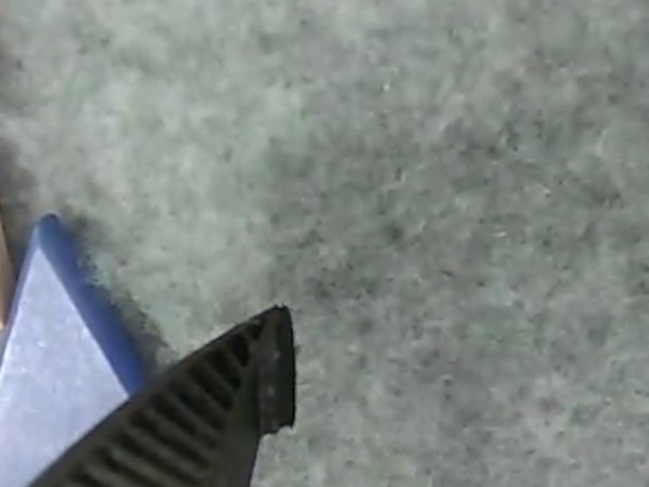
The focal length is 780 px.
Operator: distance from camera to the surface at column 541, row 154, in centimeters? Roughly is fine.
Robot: Roughly 12 cm.
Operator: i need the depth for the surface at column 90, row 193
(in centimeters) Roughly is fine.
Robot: Roughly 13 cm.
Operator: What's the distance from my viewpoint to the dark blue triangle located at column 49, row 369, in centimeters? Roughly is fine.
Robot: Roughly 13 cm.
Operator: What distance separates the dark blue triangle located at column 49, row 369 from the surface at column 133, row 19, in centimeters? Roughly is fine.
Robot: Roughly 6 cm.
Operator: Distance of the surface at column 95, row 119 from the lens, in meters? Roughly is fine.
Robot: Roughly 0.12 m.
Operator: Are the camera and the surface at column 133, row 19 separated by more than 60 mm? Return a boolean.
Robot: True
